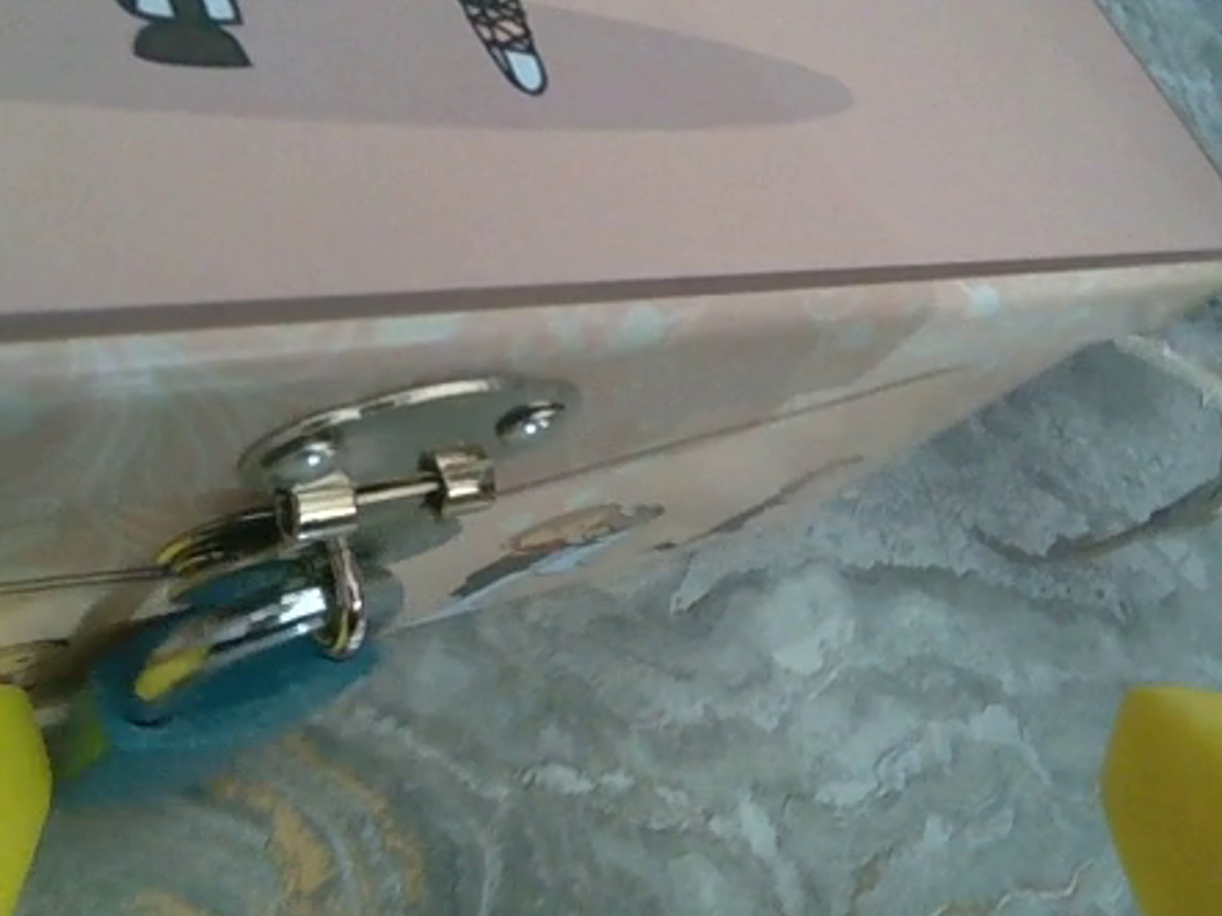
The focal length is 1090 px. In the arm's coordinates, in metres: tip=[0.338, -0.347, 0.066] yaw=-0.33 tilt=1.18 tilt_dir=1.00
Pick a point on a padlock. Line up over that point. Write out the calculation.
Padlock: pixel (274, 619)
Where the gripper would land: (364, 861)
Gap right in the picture ≈ -0.028 m
Gap up in the picture ≈ 0.003 m
Picture right, in the arm's axes = (cos(yaw), sin(yaw)) = (cos(-0.33), sin(-0.33)) = (0.946, -0.324)
Picture up, in the arm's axes = (-sin(yaw), cos(yaw)) = (0.324, 0.946)
Move = gap right · picture right + gap up · picture up = -0.028 · (0.946, -0.324) + 0.003 · (0.324, 0.946) = (-0.026, 0.012) m
Target = tip + move = (0.338, -0.347) + (-0.026, 0.012) = (0.312, -0.335) m
Length of the move = √((-0.026)² + 0.012²) = 0.029 m
Already lined up (within 0.02 m)? 0.029 ≥ 0.02, so no
